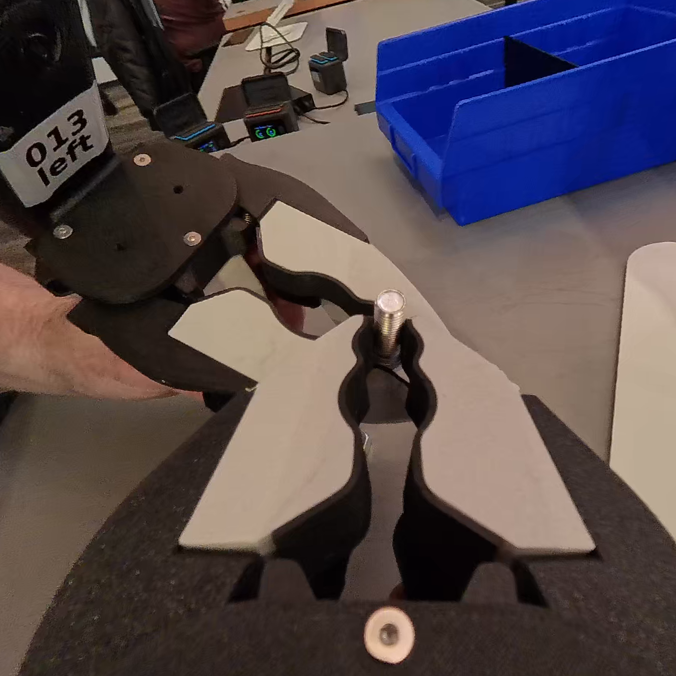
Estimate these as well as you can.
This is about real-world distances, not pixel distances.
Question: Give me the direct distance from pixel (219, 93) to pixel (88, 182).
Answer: 1015 mm

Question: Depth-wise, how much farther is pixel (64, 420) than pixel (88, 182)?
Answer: 139 mm

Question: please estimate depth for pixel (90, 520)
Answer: 241 mm

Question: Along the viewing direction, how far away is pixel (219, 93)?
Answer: 1022 mm

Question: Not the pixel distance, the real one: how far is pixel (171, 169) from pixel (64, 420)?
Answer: 222 mm

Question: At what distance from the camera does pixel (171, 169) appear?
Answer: 168 mm

